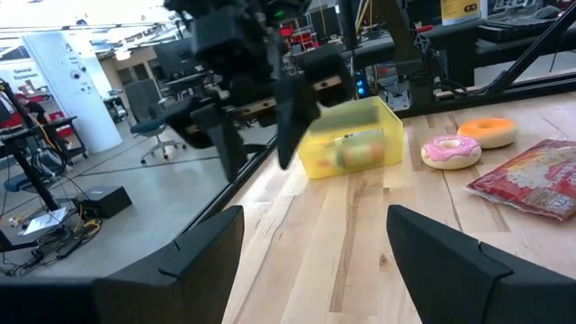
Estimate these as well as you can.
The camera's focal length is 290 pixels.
To tow the pink donut closer to the centre of the photo, which side of it should the rope be tied to, right or left?
=> Left
Compared with the spot now at the image centre, does the pink donut slip out of the picture earlier or later when the camera turns left?
=> Earlier
